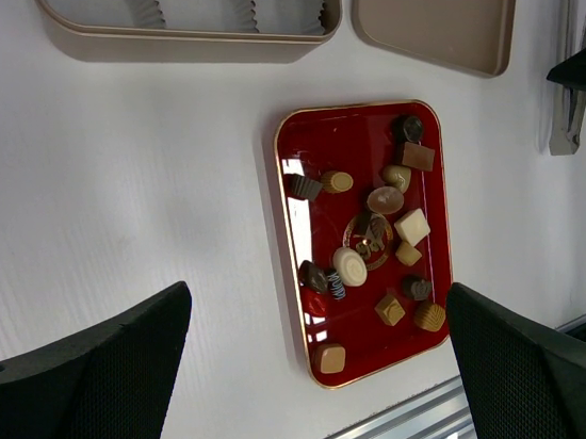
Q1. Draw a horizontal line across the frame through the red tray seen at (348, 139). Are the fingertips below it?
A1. Yes.

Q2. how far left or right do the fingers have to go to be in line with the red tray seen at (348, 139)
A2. Maybe 2.4 cm to the right.

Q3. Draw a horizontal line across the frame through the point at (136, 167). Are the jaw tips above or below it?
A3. The jaw tips appear below the point at (136, 167) in the frame.

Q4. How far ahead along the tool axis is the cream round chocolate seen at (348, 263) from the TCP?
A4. 13.8 cm in the pointing direction.

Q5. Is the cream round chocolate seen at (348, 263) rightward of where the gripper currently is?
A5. yes

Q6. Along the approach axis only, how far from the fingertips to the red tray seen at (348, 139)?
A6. Approximately 22.1 cm.

